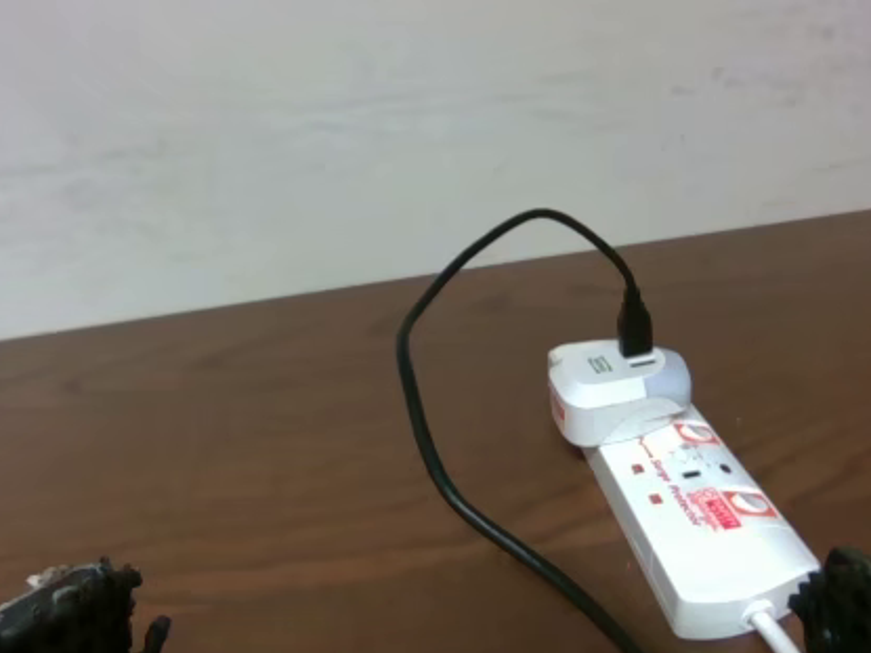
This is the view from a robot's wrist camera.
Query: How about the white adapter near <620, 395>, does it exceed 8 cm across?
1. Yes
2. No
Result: 2. No
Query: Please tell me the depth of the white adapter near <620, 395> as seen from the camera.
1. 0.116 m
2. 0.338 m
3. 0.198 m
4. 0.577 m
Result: 2. 0.338 m
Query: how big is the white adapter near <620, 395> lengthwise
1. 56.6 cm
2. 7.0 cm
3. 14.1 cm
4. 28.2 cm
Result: 2. 7.0 cm
